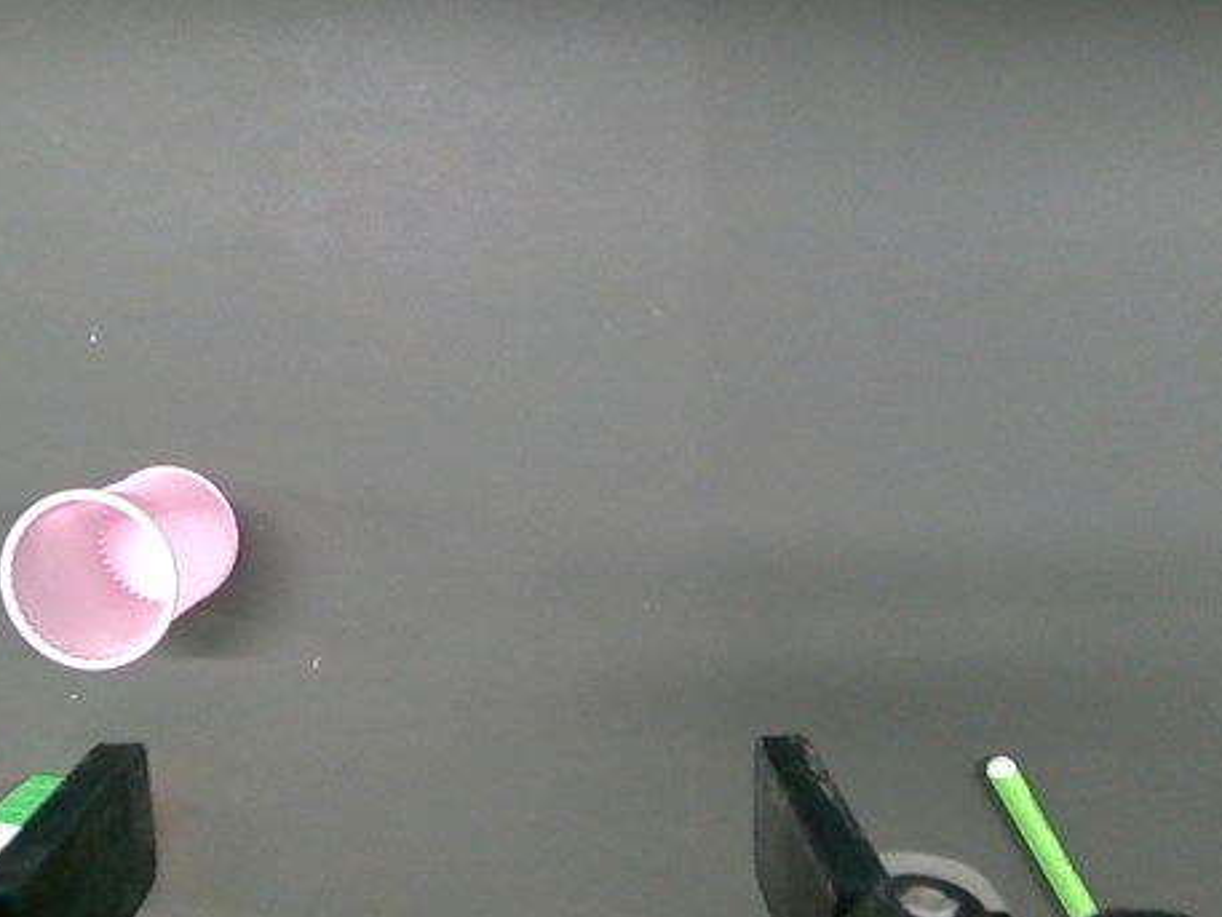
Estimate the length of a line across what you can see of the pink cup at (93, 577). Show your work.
Real span ≈ 12.2 cm
Edges: (7, 601), (237, 539)
Apparent span = √((237 − 7)² + (601 − 539)²) = 238 px
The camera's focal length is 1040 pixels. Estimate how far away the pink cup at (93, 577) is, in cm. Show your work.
Distance = focal length × real span ÷ apparent span = 1040 × 12.2 ÷ 238 = 53.3 cm
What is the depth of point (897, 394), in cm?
55.6
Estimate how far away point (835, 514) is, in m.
0.566
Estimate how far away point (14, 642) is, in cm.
61.3
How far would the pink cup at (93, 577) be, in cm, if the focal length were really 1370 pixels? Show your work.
Distance = focal length × real span ÷ apparent span = 1370 × 12.2 ÷ 238 = 70.2 cm
